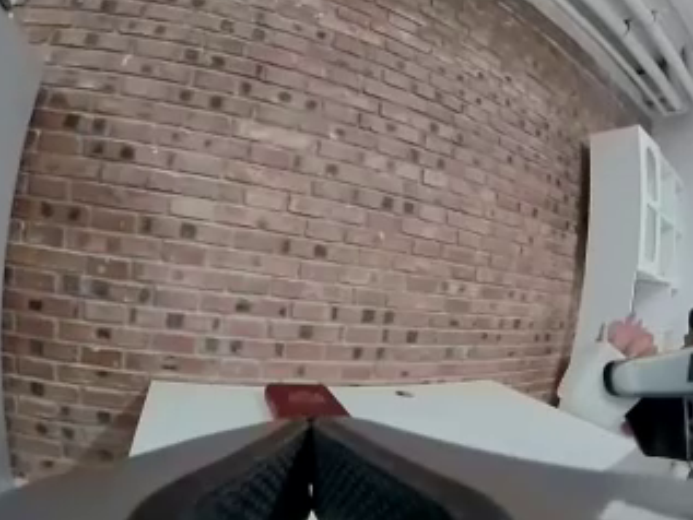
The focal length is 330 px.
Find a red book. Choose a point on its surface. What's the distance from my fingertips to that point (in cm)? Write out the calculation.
Where the fingertips would meet: at (339, 412), depth: about 11.0 cm
Red book: at (291, 403), depth: about 72.7 cm
Ahead = object depth - fingertip depth = 72.7 - 11.0 = 61.7 cm
Right of the fingertips: about -6.5 cm
Down from the fingertips: about 27.6 cm
Distance = sqrt(ahead^2 + right^2 + down^2) = sqrt(61.7^2 + (-6.5)^2 + 27.6^2) = 67.9 cm
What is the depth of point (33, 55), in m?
0.539
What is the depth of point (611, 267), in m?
1.226
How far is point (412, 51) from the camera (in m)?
1.027
